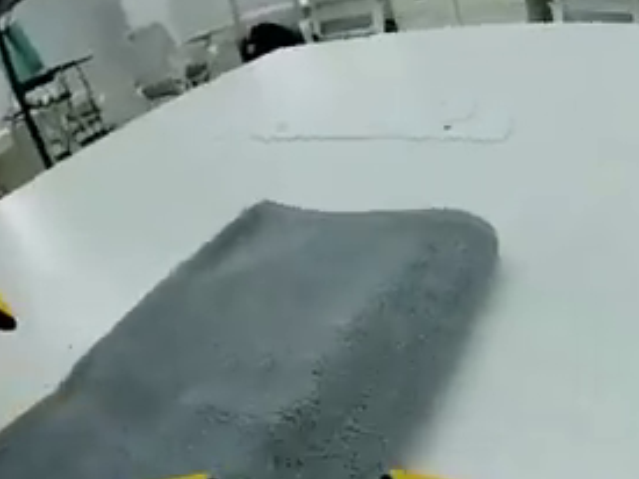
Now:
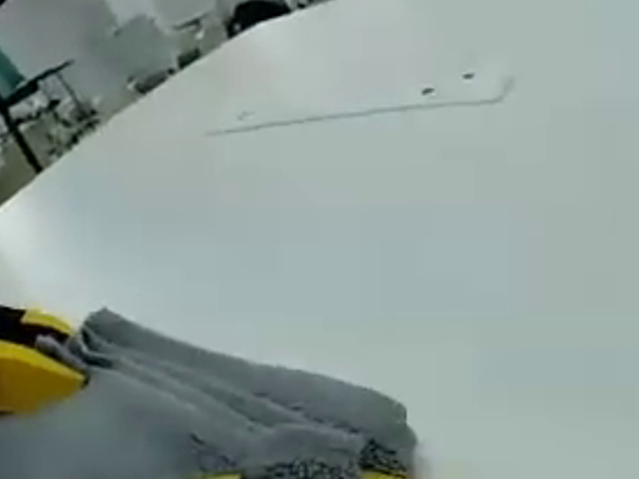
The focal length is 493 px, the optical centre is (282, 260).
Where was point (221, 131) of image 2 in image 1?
[263, 137]
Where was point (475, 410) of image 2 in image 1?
[478, 317]
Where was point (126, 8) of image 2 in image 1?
[142, 13]
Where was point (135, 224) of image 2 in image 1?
[194, 201]
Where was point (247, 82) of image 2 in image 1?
[280, 100]
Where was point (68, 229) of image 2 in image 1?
[120, 201]
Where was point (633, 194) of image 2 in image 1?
[588, 206]
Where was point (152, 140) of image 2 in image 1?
[192, 138]
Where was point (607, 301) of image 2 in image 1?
[563, 264]
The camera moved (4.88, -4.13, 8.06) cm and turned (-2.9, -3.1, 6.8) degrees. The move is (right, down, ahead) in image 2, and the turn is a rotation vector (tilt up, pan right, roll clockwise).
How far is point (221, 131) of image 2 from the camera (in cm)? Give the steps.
Same point in image 1: (263, 137)
Lens distortion: small
Without the rotation = (263, 137) rotated by (2.9, 3.1, -6.8) degrees = (273, 112)
Parallax in x = 273 - 221 = 52 px
Pixels from centre = 273 - 282 = -9 px
Depth = (focal length × move right - pixels from centre × move ahead) / parallax = (493 × 4.88 - (-9) × 8.06) / 52 = (2405.84 - (-72.54)) / 52 = 2478.38 / 52 = 47.7 cm
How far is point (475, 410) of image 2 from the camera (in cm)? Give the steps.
Same point in image 1: (478, 317)
Lens distortion: too large to triangulate
Estimated depth ≈ 13.6 cm
